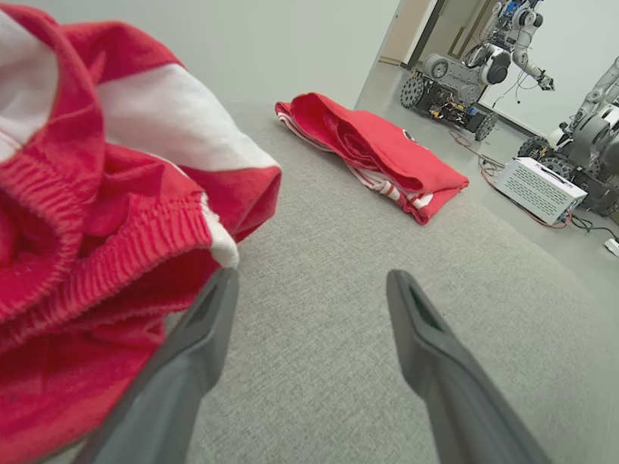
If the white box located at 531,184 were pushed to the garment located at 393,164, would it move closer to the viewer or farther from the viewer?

closer

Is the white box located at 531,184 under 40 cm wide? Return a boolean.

true

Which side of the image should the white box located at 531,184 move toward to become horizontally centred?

left

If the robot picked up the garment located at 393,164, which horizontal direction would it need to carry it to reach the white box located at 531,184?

right

